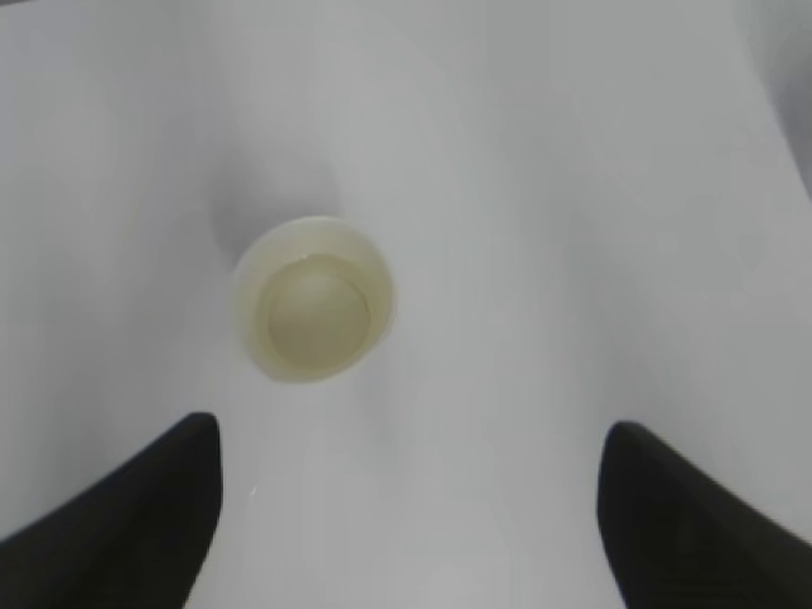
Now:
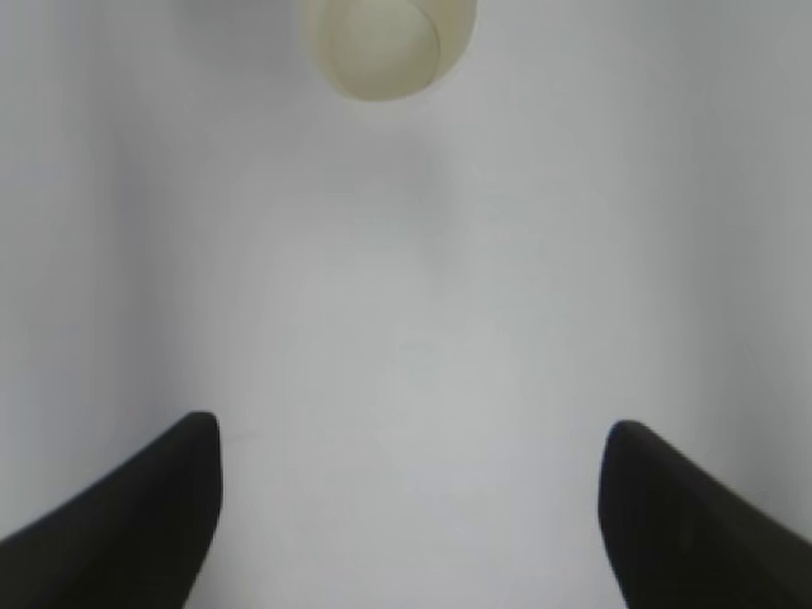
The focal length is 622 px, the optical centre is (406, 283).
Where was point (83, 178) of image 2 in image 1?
[17, 457]
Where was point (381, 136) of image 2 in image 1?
[322, 384]
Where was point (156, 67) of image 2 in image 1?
[101, 341]
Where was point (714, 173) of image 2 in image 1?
[643, 390]
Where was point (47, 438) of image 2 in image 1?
out of view
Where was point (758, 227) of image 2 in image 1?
[696, 439]
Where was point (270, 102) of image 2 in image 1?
[213, 362]
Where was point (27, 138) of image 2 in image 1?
out of view
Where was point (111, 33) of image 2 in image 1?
[57, 314]
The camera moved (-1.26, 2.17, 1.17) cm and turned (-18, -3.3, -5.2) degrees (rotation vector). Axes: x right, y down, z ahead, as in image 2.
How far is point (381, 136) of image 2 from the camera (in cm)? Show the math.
Match in image 1: (322, 384)
Lens distortion: small
With the camera's turn undone = (322, 384) rotated by (18, 3.3, 5.2) degrees = (359, 181)
Disparity in y = 181 - 136 = 45 px
Pixels from centre = 181 - 283 = -102 px
Depth = (focal length · move down - pixels from centre · move ahead) / disparity = (622 · 2.17 - (-102) · 1.17) / 45 = (1349.74 - (-119.34)) / 45 = 1469.08 / 45 = 32.6 cm
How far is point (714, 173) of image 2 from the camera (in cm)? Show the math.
Match in image 1: (643, 390)
Lens distortion: small
With the camera's turn undone = (643, 390) rotated by (18, 3.3, 5.2) degrees = (681, 216)
Disparity in y = 216 - 173 = 43 px
Pixels from centre = 216 - 283 = -67 px
Depth = (focal length · move down - pixels from centre · move ahead) / disparity = (622 · 2.17 - (-67) · 1.17) / 43 = (1349.74 - (-78.39)) / 43 = 1428.13 / 43 = 33.2 cm
